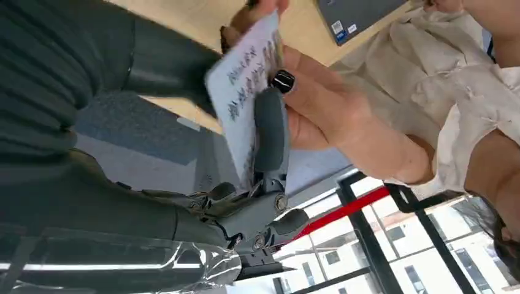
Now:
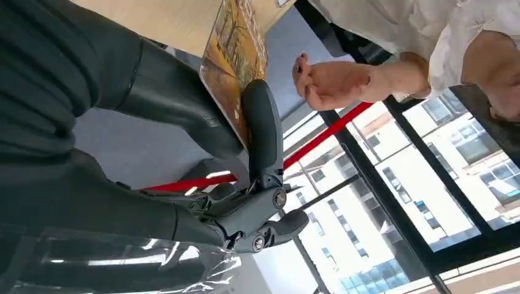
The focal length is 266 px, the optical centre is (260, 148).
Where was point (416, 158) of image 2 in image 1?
[439, 265]
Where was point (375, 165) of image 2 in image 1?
[391, 261]
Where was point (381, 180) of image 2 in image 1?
[395, 280]
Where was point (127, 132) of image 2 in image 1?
[143, 173]
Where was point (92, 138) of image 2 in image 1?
[109, 171]
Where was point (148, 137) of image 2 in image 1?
[161, 181]
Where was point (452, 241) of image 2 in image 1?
out of view
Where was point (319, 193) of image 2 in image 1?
[327, 279]
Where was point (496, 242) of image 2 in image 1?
out of view
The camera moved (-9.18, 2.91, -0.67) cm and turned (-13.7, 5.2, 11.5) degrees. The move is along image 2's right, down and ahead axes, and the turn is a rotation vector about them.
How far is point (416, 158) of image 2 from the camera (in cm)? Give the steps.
Match in image 1: (439, 265)
Lens distortion: small
With the camera's turn undone = (439, 265) rotated by (13.7, -5.2, -11.5) degrees = (409, 161)
Disparity in x = 409 − 416 = -7 px, too small to triangulate
Estimated depth ≈ 305.7 cm
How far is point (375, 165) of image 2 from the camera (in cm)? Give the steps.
Match in image 1: (391, 261)
Lens distortion: small
With the camera's turn undone = (391, 261) rotated by (13.7, -5.2, -11.5) degrees = (368, 166)
Disparity in x = 368 − 375 = -7 px, too small to triangulate
Estimated depth ≈ 328.0 cm
